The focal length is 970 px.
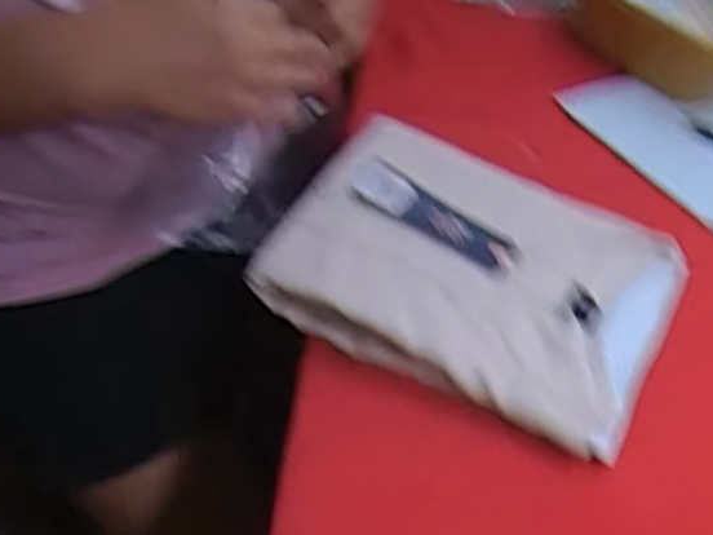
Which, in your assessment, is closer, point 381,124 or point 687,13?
point 381,124

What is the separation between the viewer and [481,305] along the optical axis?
2.077ft

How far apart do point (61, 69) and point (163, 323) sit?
0.274 metres

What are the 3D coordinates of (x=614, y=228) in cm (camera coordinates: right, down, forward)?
(19.4, -3.0, 73.5)

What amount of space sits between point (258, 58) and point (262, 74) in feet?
0.042

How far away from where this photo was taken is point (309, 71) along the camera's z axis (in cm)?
64.2

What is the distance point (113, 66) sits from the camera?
57.6cm

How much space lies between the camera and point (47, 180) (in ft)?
2.413

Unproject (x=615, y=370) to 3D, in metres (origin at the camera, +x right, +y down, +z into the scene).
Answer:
(0.167, 0.066, 0.628)

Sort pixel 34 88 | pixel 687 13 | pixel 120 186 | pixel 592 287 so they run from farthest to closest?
pixel 687 13, pixel 120 186, pixel 592 287, pixel 34 88

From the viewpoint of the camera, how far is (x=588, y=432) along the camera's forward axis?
59.1cm

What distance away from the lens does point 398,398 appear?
608 millimetres

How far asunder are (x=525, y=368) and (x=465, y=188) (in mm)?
173

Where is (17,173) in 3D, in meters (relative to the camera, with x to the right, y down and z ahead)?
(-0.255, -0.070, 0.723)

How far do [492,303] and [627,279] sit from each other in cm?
11.6

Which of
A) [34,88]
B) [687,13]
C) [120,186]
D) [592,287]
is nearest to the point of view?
[34,88]

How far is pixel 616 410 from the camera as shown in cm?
60.6

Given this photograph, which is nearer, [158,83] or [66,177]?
[158,83]

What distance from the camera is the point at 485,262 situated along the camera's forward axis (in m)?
0.671

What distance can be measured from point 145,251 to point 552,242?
1.032 feet

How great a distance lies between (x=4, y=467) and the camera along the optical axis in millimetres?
1033

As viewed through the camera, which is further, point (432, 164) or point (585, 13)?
point (585, 13)

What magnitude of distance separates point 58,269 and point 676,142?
1.799 ft
